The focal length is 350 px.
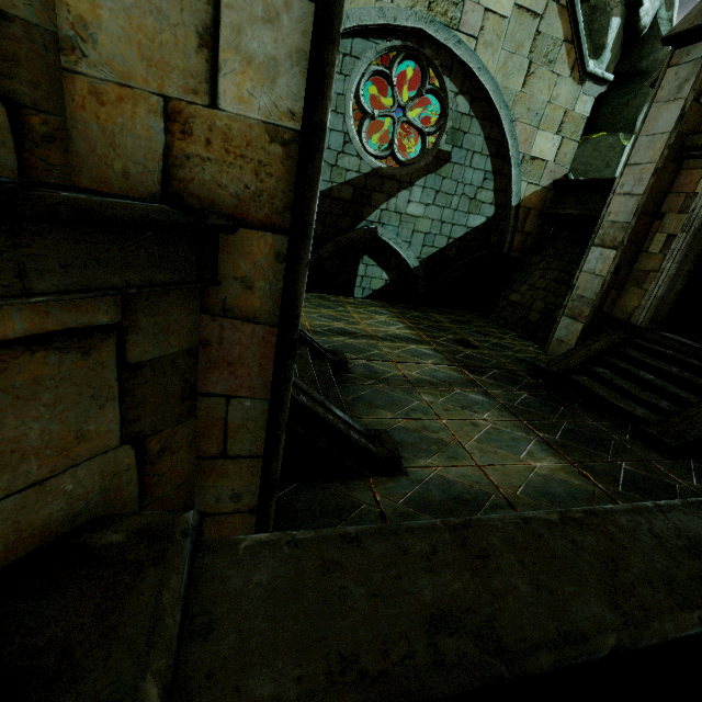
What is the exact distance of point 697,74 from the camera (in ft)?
20.6

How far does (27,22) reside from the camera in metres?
1.11

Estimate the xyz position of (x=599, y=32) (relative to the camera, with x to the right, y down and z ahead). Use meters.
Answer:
(9.59, -12.30, 13.55)

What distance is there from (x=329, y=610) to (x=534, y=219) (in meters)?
12.8

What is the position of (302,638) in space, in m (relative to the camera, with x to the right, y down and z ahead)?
(-0.18, 1.07, 1.30)

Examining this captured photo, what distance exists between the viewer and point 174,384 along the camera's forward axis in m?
1.67

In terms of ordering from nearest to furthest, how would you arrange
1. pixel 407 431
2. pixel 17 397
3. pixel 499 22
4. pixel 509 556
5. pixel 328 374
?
pixel 17 397 → pixel 509 556 → pixel 407 431 → pixel 328 374 → pixel 499 22

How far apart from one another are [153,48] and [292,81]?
1.61ft

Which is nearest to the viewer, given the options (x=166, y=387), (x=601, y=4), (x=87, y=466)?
(x=87, y=466)

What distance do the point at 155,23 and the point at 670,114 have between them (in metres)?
9.28

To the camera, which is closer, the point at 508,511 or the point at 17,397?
the point at 17,397

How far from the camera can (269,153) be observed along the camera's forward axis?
4.80 feet

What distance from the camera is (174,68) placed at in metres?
1.28

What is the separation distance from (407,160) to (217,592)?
10740 millimetres

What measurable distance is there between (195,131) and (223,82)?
8.0 inches

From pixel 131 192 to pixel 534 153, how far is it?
40.2ft

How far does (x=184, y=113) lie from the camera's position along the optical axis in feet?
4.40

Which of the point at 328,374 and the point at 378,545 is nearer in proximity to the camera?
the point at 378,545

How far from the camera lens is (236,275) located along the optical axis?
1.62 meters

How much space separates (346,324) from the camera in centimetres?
819

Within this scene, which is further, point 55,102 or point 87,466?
point 87,466

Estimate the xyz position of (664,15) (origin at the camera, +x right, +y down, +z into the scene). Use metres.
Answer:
(12.56, -13.44, 14.08)

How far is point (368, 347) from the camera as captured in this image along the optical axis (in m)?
7.04
